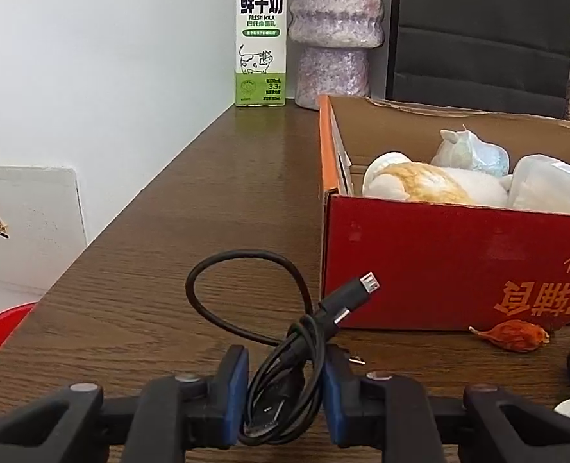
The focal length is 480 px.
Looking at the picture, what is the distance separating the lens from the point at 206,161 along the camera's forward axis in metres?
0.474

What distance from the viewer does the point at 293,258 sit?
30.5 cm

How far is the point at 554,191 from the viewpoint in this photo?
26.6cm

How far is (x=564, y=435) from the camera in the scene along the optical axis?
0.072 meters

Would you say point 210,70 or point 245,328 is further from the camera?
point 210,70

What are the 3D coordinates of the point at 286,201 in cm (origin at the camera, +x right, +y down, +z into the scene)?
(0.1, -2.4, 38.6)

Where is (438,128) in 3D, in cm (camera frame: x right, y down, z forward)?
(14.0, -9.4, 41.4)

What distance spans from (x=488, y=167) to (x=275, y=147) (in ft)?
0.798

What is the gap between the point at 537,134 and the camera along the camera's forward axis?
40.6 centimetres

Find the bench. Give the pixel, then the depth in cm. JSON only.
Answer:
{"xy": [174, 207], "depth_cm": 37.4}

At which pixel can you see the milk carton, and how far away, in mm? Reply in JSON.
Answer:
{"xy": [260, 27], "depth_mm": 641}

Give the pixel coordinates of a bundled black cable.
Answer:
(289, 361)

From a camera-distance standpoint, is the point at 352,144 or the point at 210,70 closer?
the point at 352,144

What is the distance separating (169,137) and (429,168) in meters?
0.652

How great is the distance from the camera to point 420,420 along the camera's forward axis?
3.14 inches

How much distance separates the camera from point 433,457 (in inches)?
2.66

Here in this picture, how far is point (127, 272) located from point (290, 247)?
10.7 cm

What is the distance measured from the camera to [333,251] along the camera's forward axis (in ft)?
0.705

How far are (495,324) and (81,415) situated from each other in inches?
8.33
